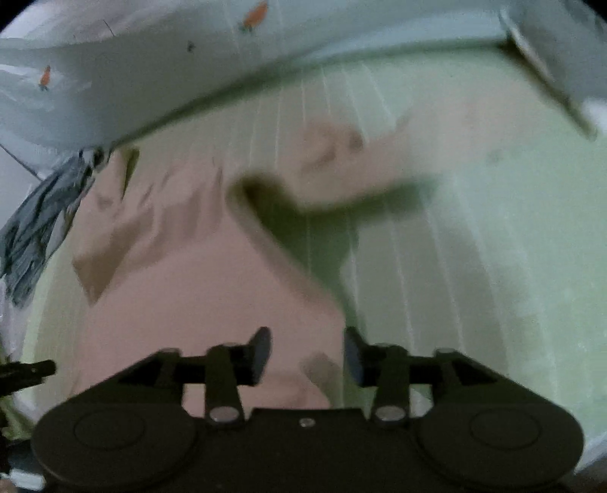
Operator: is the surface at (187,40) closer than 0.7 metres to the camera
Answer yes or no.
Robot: yes
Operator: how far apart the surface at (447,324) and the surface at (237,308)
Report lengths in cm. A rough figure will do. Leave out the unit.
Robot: 17
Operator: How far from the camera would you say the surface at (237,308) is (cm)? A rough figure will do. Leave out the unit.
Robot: 24
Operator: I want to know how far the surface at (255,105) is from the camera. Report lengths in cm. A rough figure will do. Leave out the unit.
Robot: 40
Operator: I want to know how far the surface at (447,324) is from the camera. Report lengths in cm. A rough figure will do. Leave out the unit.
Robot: 18
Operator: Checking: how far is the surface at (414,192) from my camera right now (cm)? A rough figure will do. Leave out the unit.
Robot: 24
